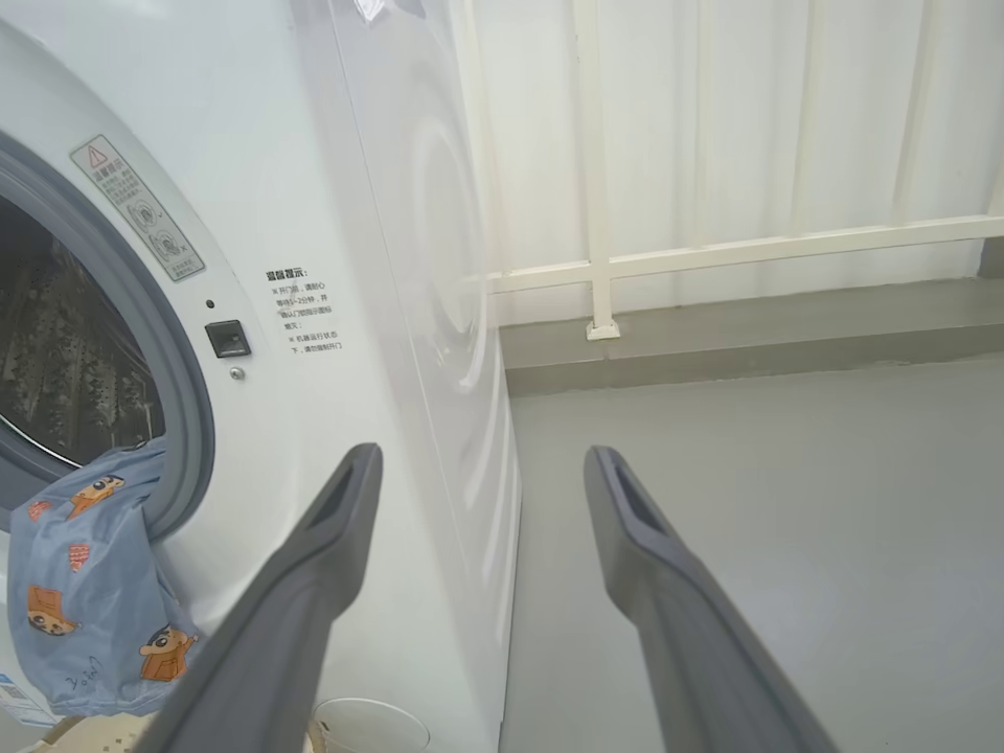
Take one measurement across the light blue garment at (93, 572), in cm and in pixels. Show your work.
Real size ≈ 19.2 cm
Edge pixels: (76, 470), (117, 713)
Apparent size = √((117 - 76)² + (713 - 470)²) = 246 px
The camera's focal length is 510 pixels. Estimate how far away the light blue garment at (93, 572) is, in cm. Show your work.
Distance = focal length × real size / apparent size = 510 × 19.2 / 246 = 39.8 cm
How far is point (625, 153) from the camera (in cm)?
88.1
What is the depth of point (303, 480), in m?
0.32
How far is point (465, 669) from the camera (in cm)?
38.6
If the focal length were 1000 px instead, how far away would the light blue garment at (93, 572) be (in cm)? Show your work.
Distance = focal length × real size / apparent size = 1000 × 19.2 / 246 = 78.0 cm
